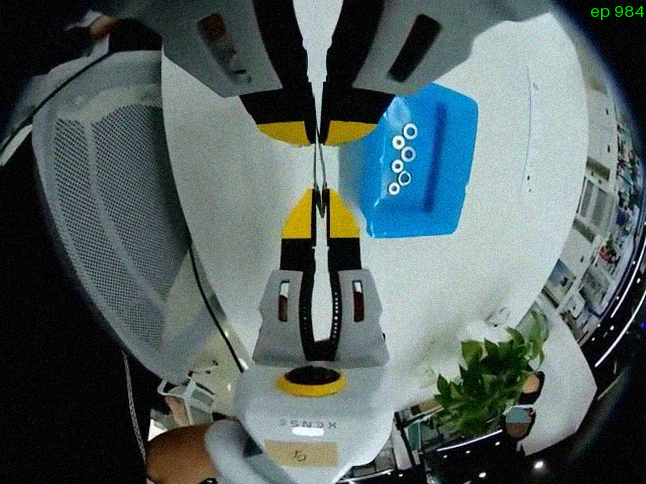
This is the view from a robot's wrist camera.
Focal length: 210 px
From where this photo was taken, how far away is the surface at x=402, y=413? Maybe 1233 millimetres.
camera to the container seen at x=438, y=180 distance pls Around 238 millimetres.
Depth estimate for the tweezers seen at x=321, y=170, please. Approximately 229 millimetres.
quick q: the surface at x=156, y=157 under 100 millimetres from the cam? No
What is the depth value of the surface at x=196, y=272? Estimated at 318 millimetres.
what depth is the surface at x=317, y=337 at 401 millimetres from the camera.
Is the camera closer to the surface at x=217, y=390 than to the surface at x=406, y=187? No
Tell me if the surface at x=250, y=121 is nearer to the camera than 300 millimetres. Yes
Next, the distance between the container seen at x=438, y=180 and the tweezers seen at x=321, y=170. Roughly 154 millimetres.
